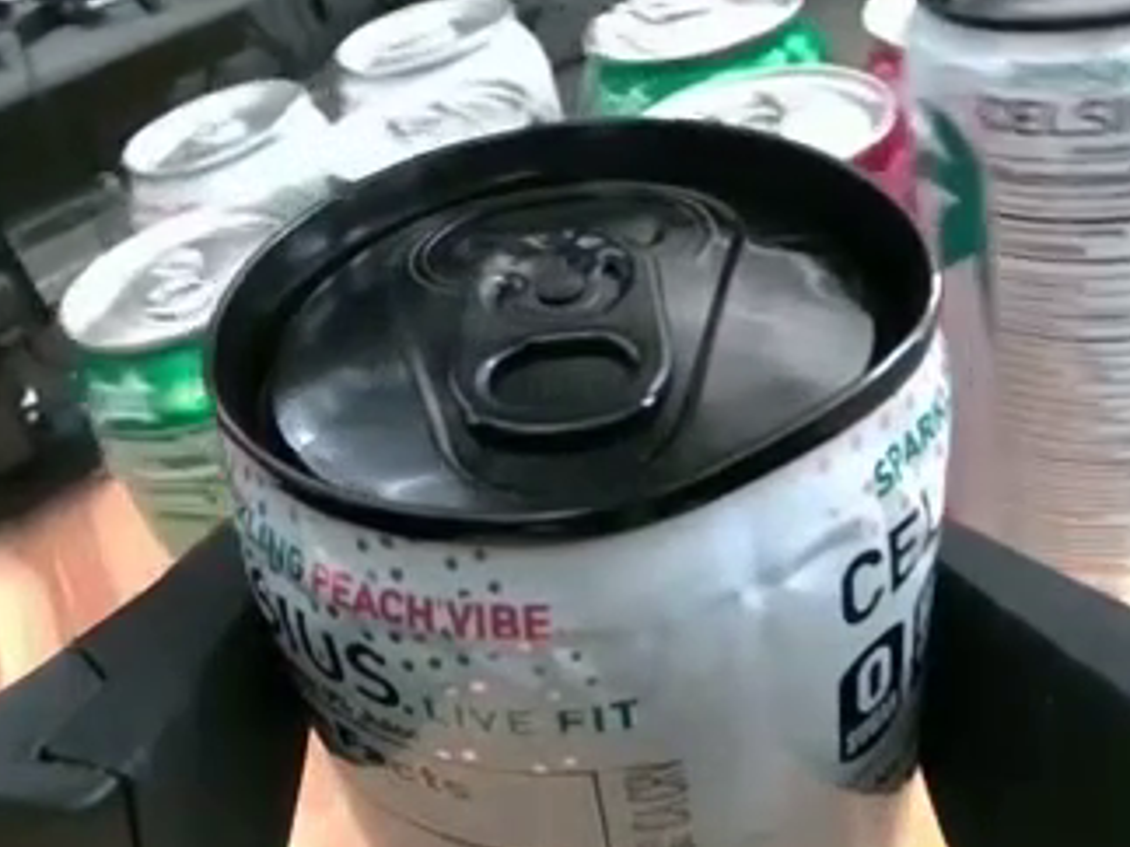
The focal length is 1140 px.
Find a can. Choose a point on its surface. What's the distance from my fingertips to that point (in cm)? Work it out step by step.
Where the fingertips would meet: at (629, 544), depth ≈ 10.9 cm
Can: at (585, 547), depth ≈ 7.0 cm
Forward = object depth - fingertip depth = 7.0 - 10.9 = -3.9 cm
Right of the fingertips ≈ -0.6 cm
Down from the fingertips ≈ -0.6 cm
Straight-line distance = √(forward² + right² + down²) = √((-3.9)² + (-0.6)² + (-0.6)²) = 4.0 cm
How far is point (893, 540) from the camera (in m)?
0.078
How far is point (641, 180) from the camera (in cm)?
10.3
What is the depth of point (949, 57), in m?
0.172
